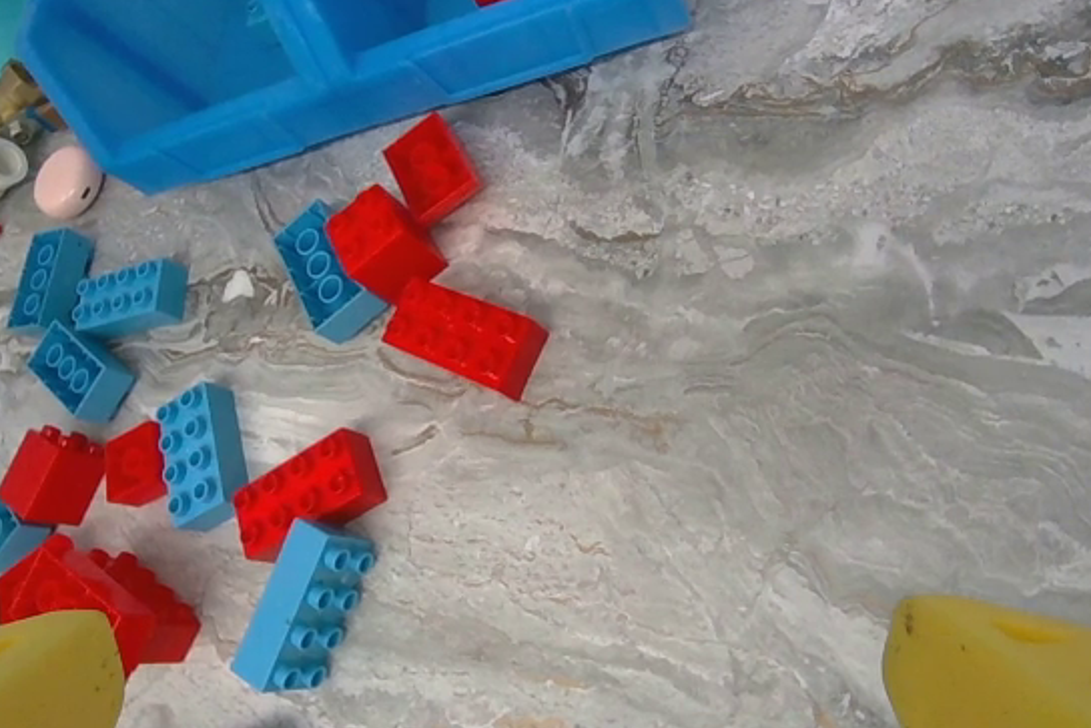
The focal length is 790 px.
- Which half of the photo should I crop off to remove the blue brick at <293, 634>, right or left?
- left
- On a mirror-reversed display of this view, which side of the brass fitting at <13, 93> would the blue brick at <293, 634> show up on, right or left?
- left
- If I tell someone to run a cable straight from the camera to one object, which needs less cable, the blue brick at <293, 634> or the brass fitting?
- the blue brick
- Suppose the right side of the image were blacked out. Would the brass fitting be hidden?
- no
